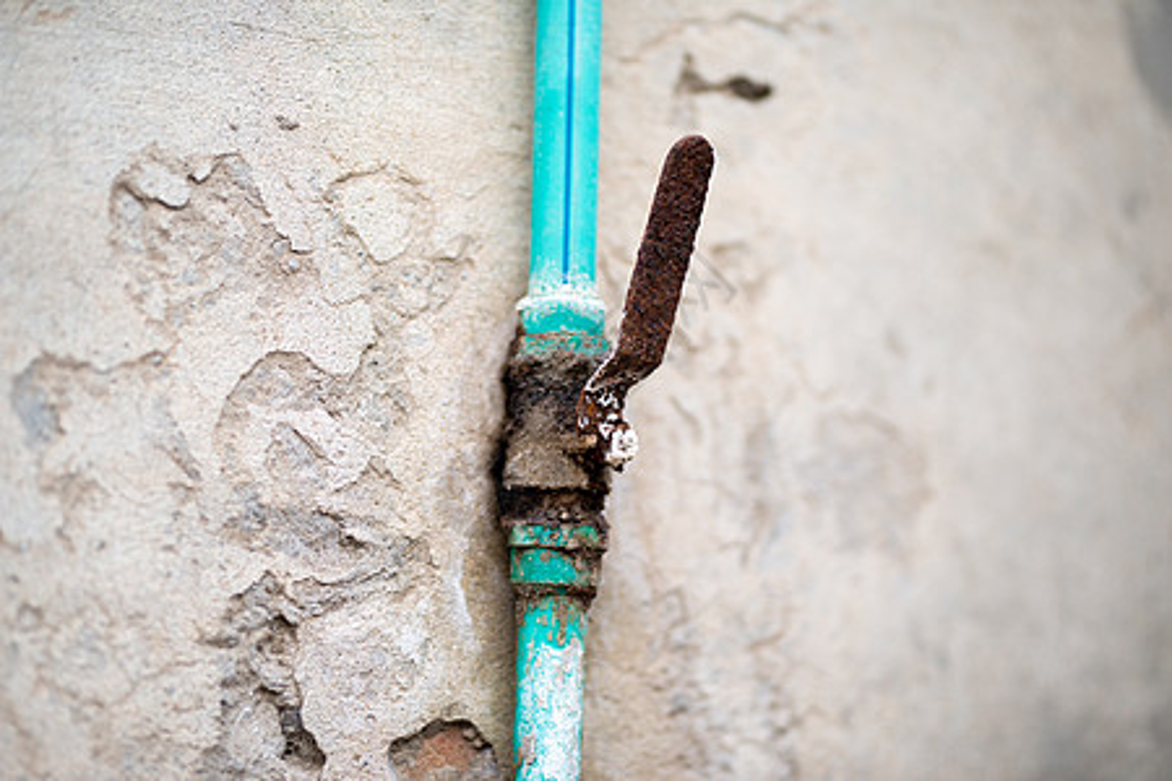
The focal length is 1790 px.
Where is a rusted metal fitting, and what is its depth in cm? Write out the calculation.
Location: (649, 300)
Edges: (602, 459), (699, 136)
Apparent size = √((699 − 602)² + (459 − 136)²) = 337 px
Real size ≈ 10.5 cm
Depth = focal length × real size / apparent size = 1790 × 10.5 / 337 = 55.8 cm
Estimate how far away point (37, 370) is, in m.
0.542
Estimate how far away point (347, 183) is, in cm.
59.6
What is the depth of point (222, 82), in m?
0.579
